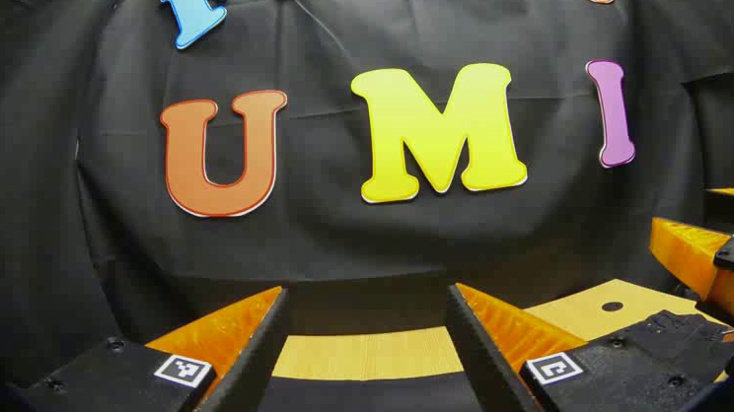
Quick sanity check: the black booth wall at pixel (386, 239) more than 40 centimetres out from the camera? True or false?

True.

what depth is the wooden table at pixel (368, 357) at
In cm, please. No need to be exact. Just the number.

49

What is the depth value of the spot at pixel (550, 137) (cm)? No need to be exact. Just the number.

55

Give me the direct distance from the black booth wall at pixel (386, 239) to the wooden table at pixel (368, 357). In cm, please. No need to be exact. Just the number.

25

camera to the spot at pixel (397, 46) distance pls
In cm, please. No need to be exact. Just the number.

55

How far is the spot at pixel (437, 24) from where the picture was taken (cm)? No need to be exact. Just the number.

55

